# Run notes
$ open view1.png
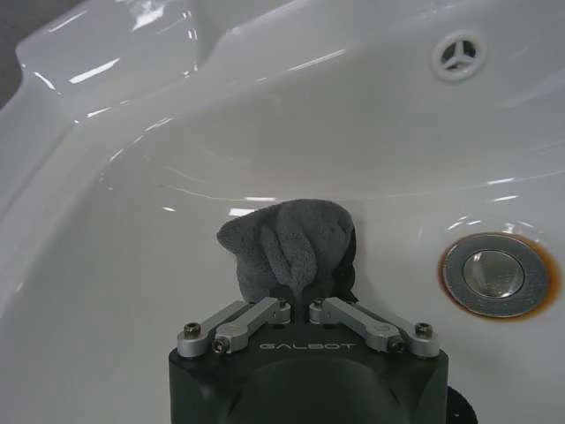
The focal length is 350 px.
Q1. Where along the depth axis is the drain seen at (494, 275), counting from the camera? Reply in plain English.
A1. Along the camera's viewing axis, the drain seen at (494, 275) is 0.217 metres out.

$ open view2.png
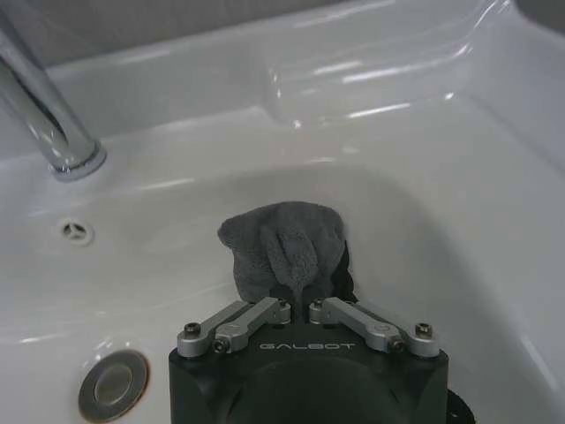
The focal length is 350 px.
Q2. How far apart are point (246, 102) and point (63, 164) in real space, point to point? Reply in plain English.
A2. The distance separating point (246, 102) and point (63, 164) is roughly 0.169 metres.

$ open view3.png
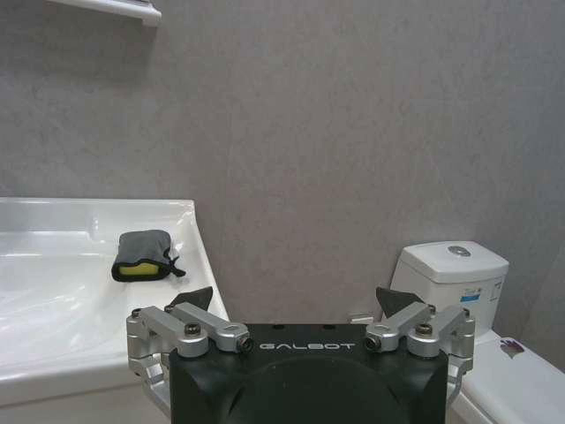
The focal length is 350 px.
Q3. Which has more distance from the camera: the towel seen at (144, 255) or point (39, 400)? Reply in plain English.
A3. Between the towel seen at (144, 255) and point (39, 400), the one that lies farther from the camera is the towel seen at (144, 255).

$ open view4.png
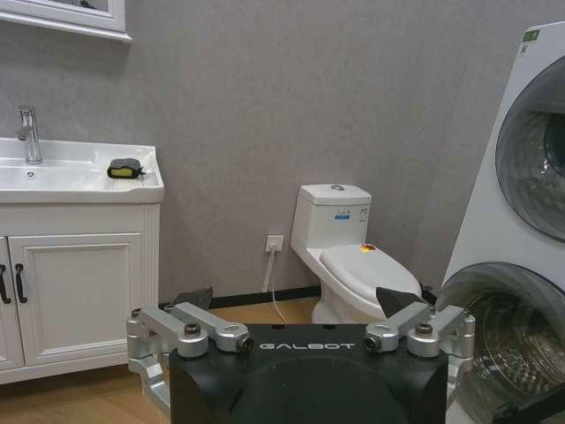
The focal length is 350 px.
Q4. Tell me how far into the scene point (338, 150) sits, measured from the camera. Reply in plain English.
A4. The range from the camera to point (338, 150) is 1.723 metres.

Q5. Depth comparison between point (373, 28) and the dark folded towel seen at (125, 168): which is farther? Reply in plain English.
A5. Given point (373, 28) and the dark folded towel seen at (125, 168), the farther one from the lens is point (373, 28).

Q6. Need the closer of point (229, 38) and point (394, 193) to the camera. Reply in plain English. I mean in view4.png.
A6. Looking at point (229, 38) and point (394, 193), what sits nearer the lens is point (229, 38).

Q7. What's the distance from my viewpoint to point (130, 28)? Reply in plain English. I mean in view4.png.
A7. The distance between the camera and point (130, 28) comes out to 1.221 metres.

